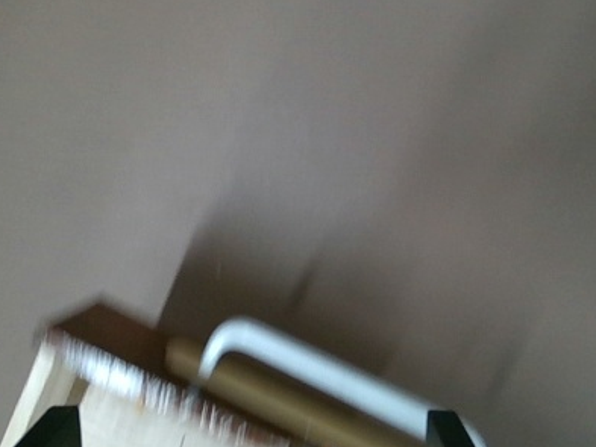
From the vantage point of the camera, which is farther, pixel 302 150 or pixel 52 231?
pixel 52 231

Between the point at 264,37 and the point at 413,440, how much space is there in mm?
298

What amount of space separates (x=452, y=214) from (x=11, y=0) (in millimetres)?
384

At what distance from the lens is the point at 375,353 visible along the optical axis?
46.9 centimetres

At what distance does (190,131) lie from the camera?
458mm

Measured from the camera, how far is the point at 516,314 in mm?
450

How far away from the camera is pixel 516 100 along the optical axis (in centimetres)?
42.4

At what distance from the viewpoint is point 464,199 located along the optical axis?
44.1cm

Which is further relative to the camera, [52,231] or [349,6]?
[52,231]

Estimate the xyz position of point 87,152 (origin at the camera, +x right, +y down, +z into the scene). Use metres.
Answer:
(-0.170, -0.058, 0.471)

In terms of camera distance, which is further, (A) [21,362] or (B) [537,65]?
(A) [21,362]

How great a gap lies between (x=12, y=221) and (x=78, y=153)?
0.084 metres

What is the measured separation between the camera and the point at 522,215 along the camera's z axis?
438 mm

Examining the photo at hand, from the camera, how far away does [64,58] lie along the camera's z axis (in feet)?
1.512

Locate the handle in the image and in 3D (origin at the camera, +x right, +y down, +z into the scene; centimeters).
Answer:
[317, 368], at (1.1, 7.8, 31.7)

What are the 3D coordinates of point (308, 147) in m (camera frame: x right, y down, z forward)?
(0.008, -0.058, 0.449)

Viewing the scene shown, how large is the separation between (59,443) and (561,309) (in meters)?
0.401

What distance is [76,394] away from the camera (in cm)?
35.8
